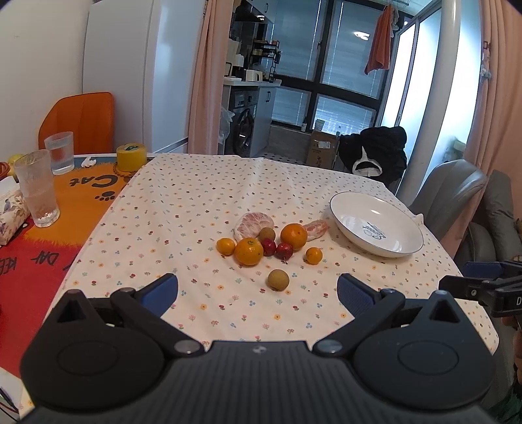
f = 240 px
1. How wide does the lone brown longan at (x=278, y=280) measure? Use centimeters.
Measured across, the lone brown longan at (x=278, y=280) comes to 2.9 cm.
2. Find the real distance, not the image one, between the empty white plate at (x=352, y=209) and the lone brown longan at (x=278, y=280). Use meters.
The straight-line distance between the empty white plate at (x=352, y=209) and the lone brown longan at (x=278, y=280) is 0.280 m.
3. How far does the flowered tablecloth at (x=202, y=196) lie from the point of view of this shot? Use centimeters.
From the viewpoint of this photo, the flowered tablecloth at (x=202, y=196) is 47.1 cm away.
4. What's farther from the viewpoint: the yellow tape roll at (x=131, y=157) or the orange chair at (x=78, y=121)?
Depth comparison of the yellow tape roll at (x=131, y=157) and the orange chair at (x=78, y=121): the farther is the orange chair.
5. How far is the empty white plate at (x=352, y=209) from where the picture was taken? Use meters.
The empty white plate at (x=352, y=209) is at a depth of 0.494 m.
